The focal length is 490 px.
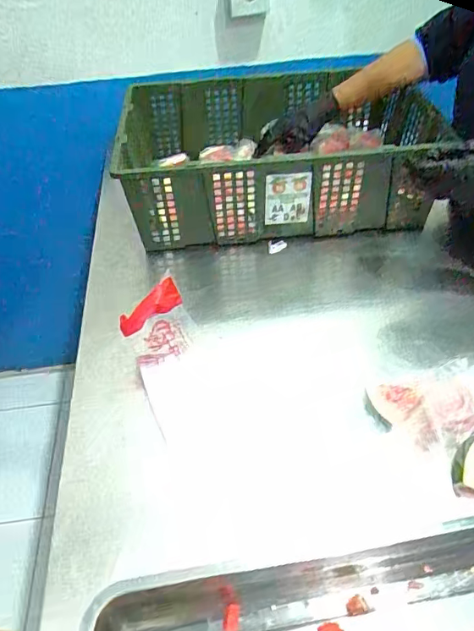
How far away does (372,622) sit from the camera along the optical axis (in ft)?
1.49

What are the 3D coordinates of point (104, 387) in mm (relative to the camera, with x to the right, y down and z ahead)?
(-191, 104, 711)

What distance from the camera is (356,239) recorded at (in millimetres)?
884

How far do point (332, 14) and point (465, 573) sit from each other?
1.29m

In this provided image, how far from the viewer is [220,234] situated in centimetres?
87.8

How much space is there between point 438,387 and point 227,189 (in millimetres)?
443

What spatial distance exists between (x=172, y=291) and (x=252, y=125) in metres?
0.56

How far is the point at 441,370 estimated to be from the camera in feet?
1.96

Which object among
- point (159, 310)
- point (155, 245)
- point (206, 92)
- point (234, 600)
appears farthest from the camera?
point (206, 92)

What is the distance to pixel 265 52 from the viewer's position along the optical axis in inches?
50.16

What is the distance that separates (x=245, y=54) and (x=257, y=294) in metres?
0.73

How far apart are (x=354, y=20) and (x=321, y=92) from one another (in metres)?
0.50

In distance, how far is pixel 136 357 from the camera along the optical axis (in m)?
0.71

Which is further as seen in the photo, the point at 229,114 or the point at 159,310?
the point at 229,114

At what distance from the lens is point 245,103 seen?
1.04m

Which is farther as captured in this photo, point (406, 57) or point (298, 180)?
point (406, 57)

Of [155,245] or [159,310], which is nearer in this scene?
[159,310]

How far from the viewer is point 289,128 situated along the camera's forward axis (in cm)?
101.9

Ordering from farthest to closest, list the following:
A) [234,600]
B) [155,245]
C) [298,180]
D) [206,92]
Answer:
[206,92]
[155,245]
[298,180]
[234,600]

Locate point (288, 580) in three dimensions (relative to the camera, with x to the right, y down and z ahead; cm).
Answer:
(4.8, 25.0, 46.4)

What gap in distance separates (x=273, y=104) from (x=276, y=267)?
0.38 meters

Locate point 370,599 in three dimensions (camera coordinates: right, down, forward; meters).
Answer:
(0.125, 0.267, 0.465)

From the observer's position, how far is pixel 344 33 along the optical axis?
1.34m
